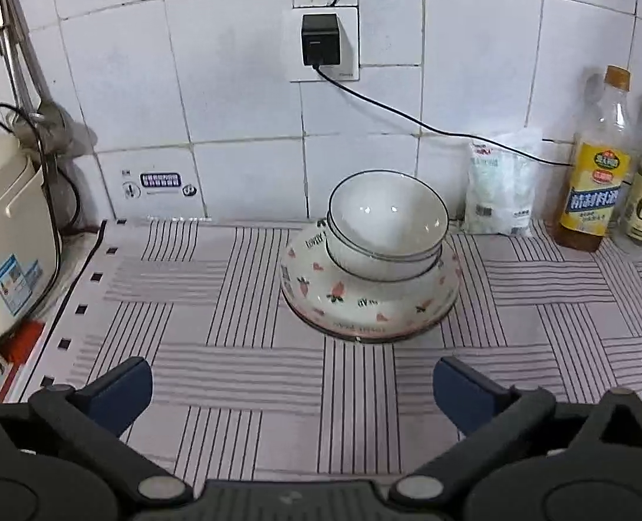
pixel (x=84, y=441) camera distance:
6.9 centimetres.
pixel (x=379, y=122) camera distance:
54.9 centimetres.
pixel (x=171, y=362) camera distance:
45.2 centimetres.
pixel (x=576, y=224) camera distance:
55.0 centimetres.
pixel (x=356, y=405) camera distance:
41.3 centimetres.
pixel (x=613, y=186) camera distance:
49.6 centimetres.
